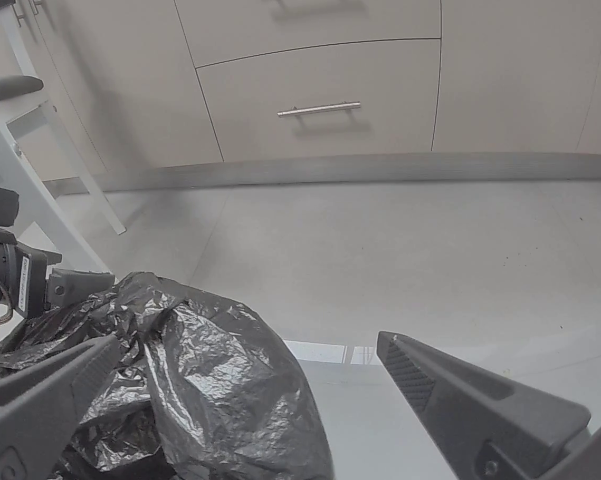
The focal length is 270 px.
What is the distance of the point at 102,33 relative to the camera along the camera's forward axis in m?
0.365

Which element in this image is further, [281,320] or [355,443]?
[281,320]

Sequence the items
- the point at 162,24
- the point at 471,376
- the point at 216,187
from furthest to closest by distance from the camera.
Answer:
the point at 216,187
the point at 162,24
the point at 471,376

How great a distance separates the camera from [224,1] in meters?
0.342

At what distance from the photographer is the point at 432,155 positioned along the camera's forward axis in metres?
0.597

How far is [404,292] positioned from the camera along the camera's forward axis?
45.8cm

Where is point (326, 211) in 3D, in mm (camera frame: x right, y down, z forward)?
(59, -62, 616)

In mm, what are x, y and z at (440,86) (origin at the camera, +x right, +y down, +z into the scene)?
(263, -263, 431)

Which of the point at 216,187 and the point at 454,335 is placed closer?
the point at 454,335

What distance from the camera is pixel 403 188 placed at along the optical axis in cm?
64.1

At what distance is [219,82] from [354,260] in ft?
1.393

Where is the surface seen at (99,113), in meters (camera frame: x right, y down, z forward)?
(-0.483, -0.303, 0.506)

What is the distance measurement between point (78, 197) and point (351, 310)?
978mm

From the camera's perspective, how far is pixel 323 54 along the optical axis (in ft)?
1.347

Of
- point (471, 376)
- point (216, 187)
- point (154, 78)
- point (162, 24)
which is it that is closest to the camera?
point (471, 376)

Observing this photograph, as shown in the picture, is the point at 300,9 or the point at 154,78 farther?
the point at 154,78

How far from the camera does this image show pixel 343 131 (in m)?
0.520

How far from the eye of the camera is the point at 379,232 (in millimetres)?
556

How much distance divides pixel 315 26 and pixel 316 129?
0.197m

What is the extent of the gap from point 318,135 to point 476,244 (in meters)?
0.377

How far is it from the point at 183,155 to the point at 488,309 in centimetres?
68.7

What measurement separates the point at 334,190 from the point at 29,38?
0.865 meters

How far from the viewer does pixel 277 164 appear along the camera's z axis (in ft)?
2.166
